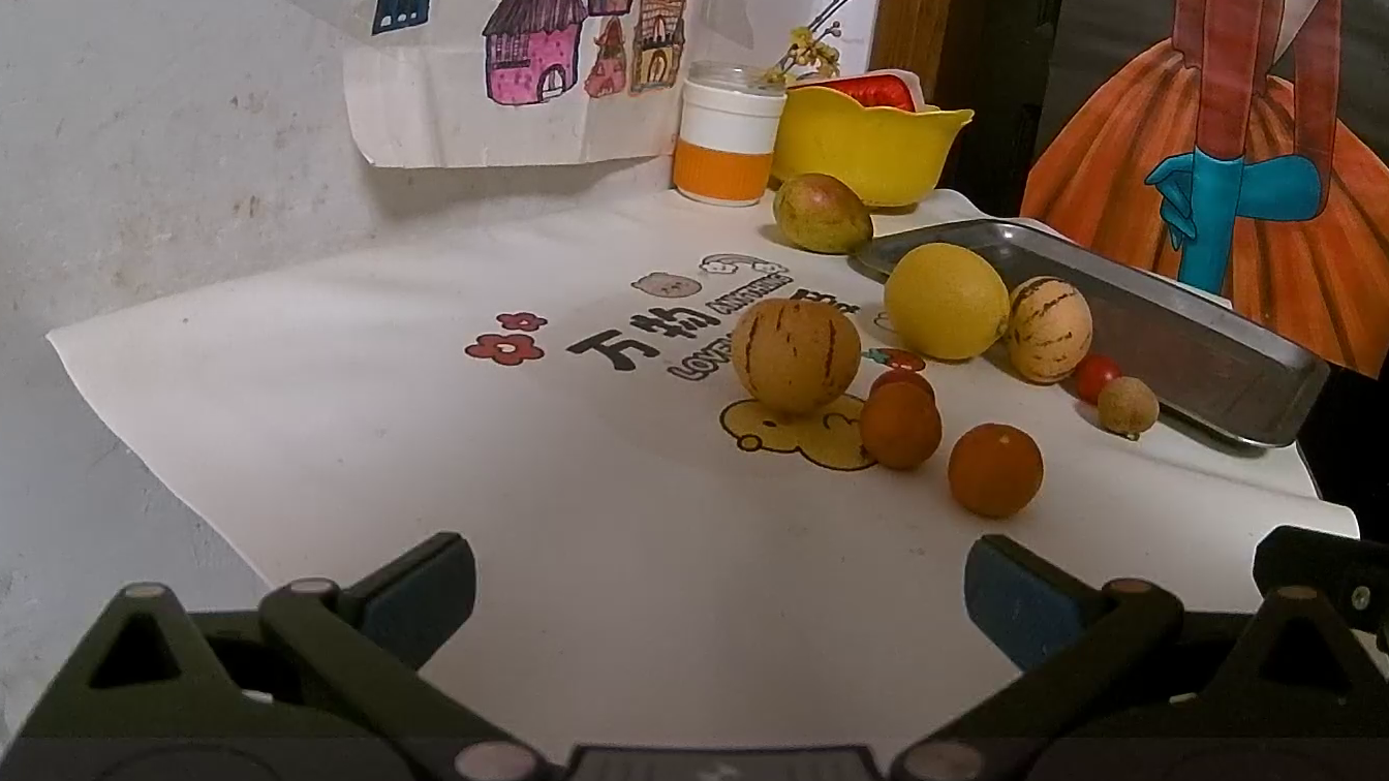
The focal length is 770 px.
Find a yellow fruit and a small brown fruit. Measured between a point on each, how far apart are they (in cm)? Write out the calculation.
Yellow fruit: pixel (946, 298), depth ≈ 35.2 cm
Small brown fruit: pixel (1129, 410), depth ≈ 31.3 cm
Difference in the image plane ≈ 9.5 cm
Depth difference = 35.2 − 31.3 = 3.9 cm
Straight-line distance = √(difference in the image plane² + depth difference²) = √(9.5² + 3.9²) = 10.3 cm
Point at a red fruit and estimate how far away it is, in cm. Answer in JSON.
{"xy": [1094, 372], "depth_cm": 34.6}
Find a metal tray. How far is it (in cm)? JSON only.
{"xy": [1209, 363], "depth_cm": 41.8}
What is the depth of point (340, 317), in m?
0.302
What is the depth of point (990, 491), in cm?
23.9
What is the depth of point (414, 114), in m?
0.376
